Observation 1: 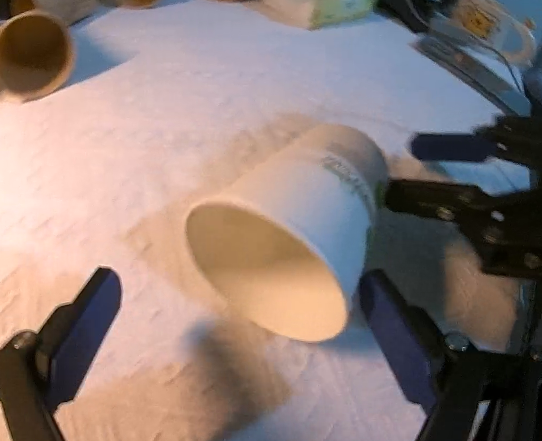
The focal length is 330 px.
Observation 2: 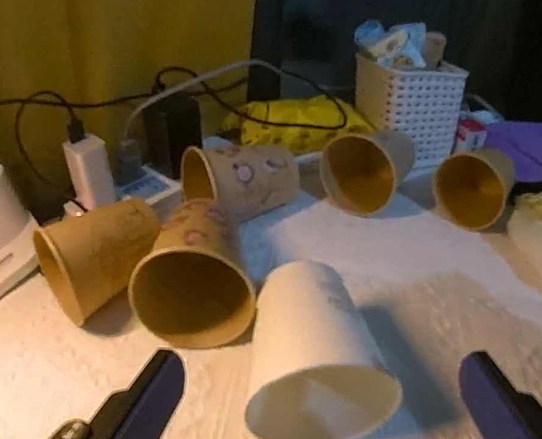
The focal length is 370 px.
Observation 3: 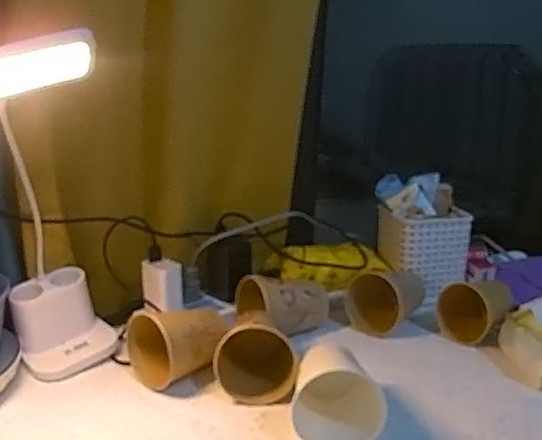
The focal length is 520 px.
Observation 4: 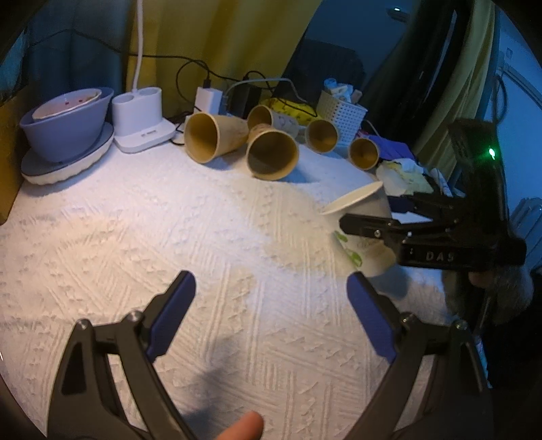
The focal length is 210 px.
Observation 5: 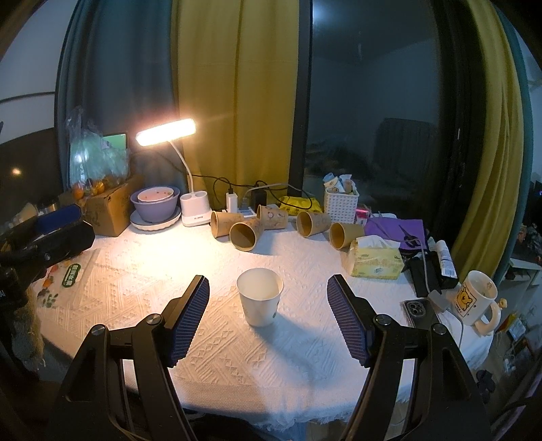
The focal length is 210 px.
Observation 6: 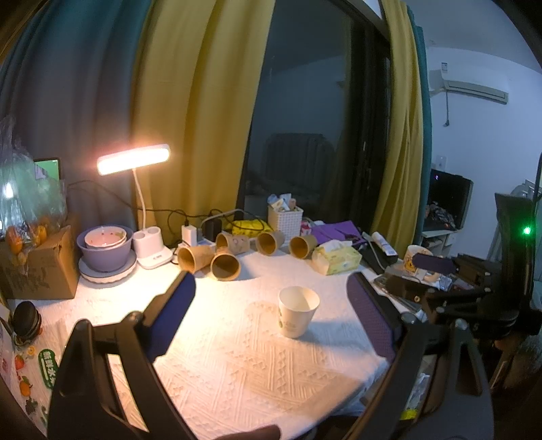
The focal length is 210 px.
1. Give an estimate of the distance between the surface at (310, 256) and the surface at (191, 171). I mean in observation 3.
I'd say 17.6 cm.
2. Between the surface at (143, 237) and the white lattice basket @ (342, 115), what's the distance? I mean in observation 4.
Somewhere around 47.4 cm.
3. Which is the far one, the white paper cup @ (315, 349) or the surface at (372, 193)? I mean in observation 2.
The surface at (372, 193) is further.
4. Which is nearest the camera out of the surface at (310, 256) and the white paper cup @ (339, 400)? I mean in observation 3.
The nearer one is the white paper cup @ (339, 400).
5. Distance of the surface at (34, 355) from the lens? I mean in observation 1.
It's 6.4 cm away.
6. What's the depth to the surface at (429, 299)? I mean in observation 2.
That's 23.9 cm.
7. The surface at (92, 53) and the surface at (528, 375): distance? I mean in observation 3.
~48.9 cm
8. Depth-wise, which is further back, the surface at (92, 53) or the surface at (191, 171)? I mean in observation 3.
The surface at (191, 171), I'd say.
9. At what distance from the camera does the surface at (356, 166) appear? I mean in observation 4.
41.6 cm.
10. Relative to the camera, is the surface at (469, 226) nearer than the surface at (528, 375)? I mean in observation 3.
No
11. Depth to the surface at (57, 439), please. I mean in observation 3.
I'd say 37.4 cm.
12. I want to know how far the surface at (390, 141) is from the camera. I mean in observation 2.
Roughly 30.6 cm.
